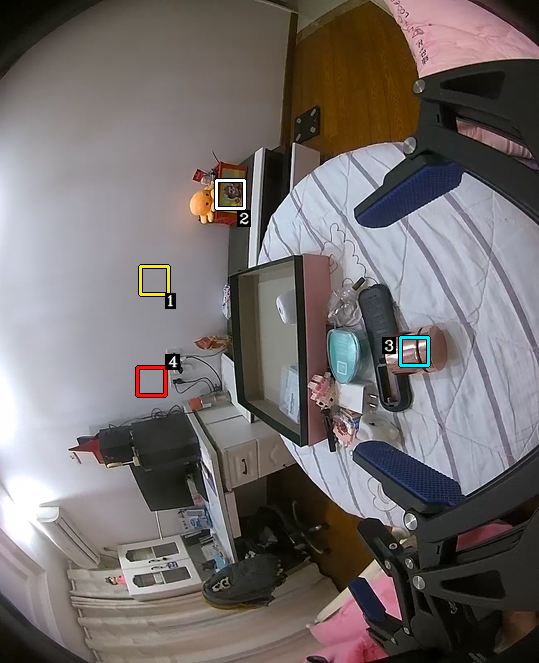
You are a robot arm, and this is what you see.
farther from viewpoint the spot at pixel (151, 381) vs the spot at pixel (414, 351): the spot at pixel (151, 381)
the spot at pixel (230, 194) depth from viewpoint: 1.173 m
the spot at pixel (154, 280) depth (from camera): 1.281 m
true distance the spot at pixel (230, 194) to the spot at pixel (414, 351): 1.282 m
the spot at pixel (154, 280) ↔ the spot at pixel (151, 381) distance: 0.603 m
